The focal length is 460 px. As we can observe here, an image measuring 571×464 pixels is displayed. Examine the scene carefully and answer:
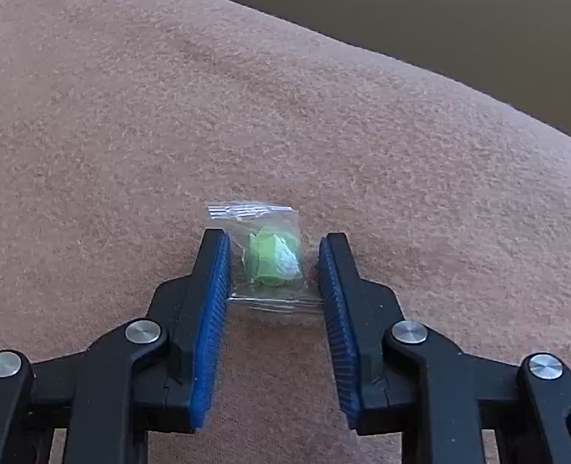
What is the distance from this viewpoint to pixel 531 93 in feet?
1.80

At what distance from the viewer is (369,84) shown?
0.519ft

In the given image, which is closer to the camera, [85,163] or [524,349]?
[524,349]

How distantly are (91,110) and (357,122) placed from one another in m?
0.09

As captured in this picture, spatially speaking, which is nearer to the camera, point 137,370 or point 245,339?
point 137,370

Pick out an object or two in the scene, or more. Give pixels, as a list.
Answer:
- clear-wrapped sweet [270,259]

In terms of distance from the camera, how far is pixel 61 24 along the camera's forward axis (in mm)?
166

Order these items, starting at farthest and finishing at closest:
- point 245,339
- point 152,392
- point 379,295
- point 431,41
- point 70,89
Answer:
point 431,41 > point 70,89 > point 245,339 > point 379,295 > point 152,392

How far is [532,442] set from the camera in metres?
0.06

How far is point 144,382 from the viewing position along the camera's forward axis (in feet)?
0.25

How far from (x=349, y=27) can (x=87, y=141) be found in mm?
554

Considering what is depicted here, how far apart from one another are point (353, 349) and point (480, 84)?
60.1 centimetres

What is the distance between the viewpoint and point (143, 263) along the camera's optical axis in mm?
127

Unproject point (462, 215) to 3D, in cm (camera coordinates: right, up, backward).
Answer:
(5.5, 0.3, -13.6)

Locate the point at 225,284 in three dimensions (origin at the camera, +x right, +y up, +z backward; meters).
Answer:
(-0.015, -0.013, -0.112)

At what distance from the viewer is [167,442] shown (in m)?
0.11

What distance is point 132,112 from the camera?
149 millimetres

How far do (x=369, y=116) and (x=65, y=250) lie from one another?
109 mm
